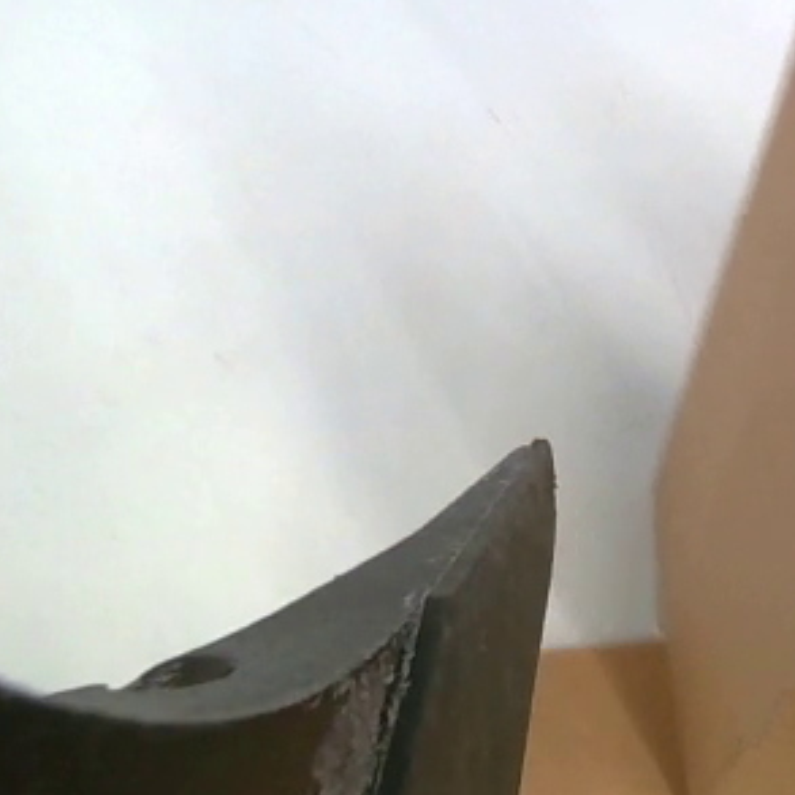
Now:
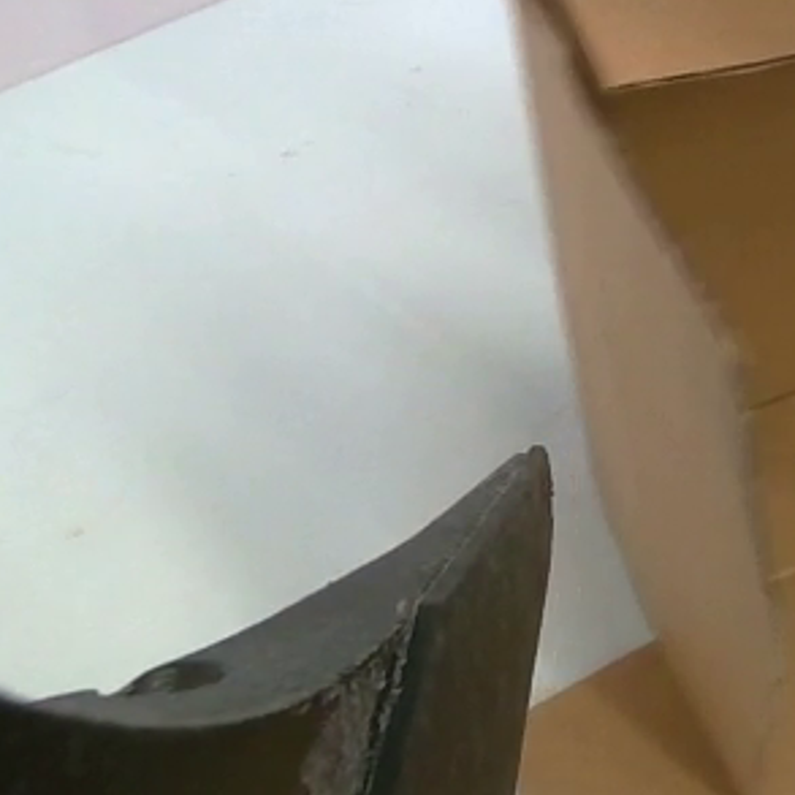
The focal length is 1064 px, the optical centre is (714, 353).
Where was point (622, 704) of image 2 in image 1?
[621, 680]
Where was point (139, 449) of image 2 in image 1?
[301, 313]
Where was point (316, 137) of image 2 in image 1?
[525, 112]
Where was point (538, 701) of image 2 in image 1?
[553, 650]
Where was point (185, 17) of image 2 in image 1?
out of view
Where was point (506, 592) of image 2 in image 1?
on the gripper
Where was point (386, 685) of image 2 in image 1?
on the gripper
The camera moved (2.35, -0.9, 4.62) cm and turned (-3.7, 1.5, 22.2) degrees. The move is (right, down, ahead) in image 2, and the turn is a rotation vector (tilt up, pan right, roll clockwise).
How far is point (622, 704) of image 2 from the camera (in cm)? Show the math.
Same point in image 1: (621, 680)
Lens distortion: small
With the camera's turn undone = (621, 680) rotated by (3.7, -1.5, -22.2) degrees = (711, 624)
Parallax in x = 711 - 622 = 89 px
Pixels from centre = 711 - 714 = -3 px
Depth = (focal length · move right - pixels from centre · move ahead) / parallax = (1064 · 2.35 - (-3) · 4.62) / 89 = (2500.4 - (-13.86)) / 89 = 2514.26 / 89 = 28.3 cm
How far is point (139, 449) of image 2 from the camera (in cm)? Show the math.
Same point in image 1: (301, 313)
Lens distortion: small
With the camera's turn undone = (301, 313) rotated by (3.7, -1.5, -22.2) degrees = (272, 411)
Parallax in x = 272 - 139 = 133 px
Pixels from centre = 272 - 714 = -442 px
Depth = (focal length · move right - pixels from centre · move ahead) / parallax = (1064 · 2.35 - (-442) · 4.62) / 133 = (2500.4 - (-2042.04)) / 133 = 4542.44 / 133 = 34.2 cm
